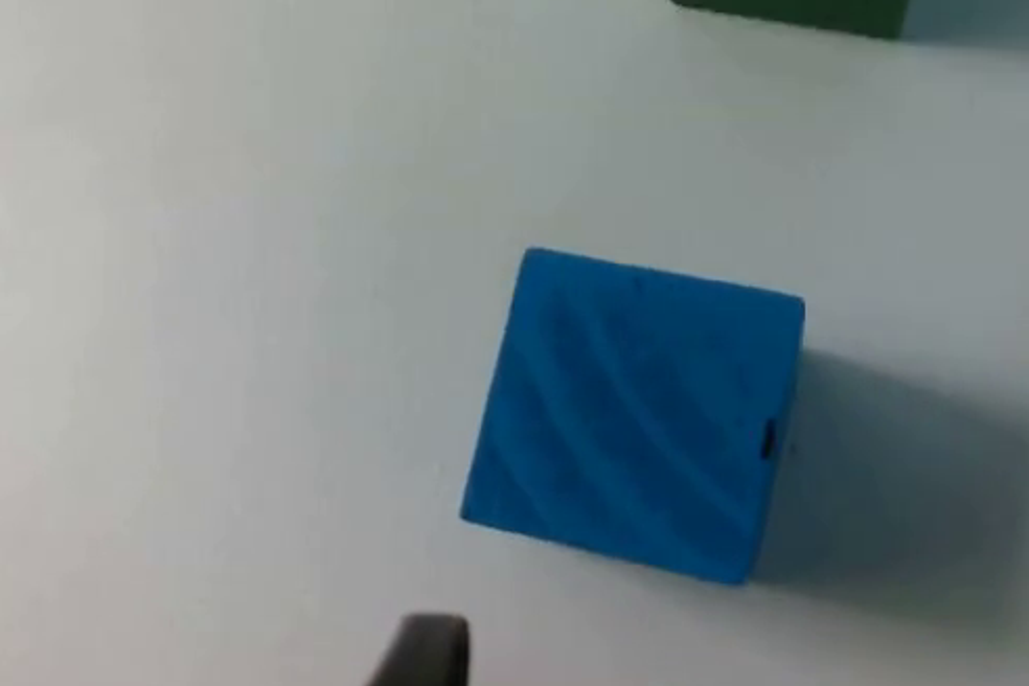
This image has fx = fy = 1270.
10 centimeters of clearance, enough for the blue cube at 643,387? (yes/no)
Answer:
yes
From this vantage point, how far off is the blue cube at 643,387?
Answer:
approx. 21.6 centimeters
